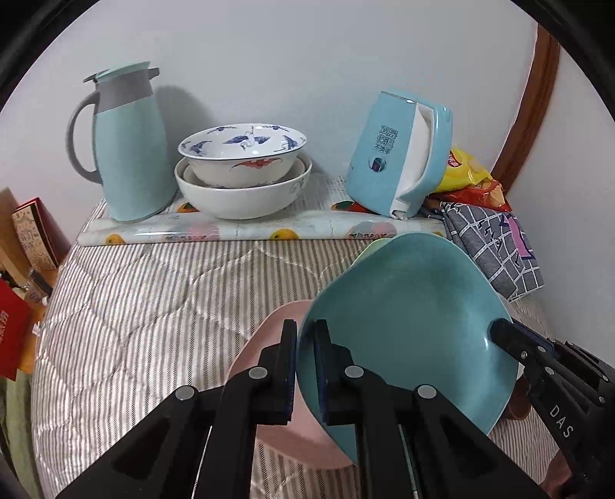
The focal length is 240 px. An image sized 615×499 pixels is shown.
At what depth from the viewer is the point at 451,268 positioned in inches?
5.54

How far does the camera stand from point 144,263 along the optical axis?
0.26 meters

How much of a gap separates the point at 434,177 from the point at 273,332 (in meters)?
0.26

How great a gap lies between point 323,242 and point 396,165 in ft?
0.51

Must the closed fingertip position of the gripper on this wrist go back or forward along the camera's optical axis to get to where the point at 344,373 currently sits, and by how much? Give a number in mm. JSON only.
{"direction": "back", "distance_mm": 52}

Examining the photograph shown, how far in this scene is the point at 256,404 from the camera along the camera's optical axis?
0.225 ft

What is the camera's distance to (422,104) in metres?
0.23

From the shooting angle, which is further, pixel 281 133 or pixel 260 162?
pixel 281 133

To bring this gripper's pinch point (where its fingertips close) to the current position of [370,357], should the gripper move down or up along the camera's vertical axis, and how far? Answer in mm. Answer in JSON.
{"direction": "down", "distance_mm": 20}

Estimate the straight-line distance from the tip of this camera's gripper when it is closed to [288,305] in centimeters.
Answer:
8.8

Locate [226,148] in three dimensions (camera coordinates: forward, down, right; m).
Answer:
(0.342, -0.196, -0.127)

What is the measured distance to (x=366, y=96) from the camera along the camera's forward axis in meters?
0.34

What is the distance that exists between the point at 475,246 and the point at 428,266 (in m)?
0.23

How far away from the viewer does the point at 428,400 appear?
0.06 m

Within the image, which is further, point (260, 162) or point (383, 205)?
point (383, 205)

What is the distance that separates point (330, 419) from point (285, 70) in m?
0.43

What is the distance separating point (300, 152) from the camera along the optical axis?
13.12 inches

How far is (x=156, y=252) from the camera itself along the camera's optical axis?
0.884 ft

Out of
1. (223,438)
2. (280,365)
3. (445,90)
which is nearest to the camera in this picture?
(223,438)

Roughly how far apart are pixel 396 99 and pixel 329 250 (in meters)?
0.24

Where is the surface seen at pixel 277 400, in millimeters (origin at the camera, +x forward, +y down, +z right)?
(71, 45, -9)

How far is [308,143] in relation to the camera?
400 millimetres

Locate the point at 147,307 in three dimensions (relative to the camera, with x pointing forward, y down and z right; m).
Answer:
(0.221, 0.045, -0.175)

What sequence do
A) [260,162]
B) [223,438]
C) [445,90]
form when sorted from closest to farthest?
[223,438], [260,162], [445,90]

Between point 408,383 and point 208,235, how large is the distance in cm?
26.6

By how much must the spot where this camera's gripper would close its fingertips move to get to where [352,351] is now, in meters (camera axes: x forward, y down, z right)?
(0.001, 0.015, 0.029)

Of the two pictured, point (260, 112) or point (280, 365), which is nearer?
point (280, 365)
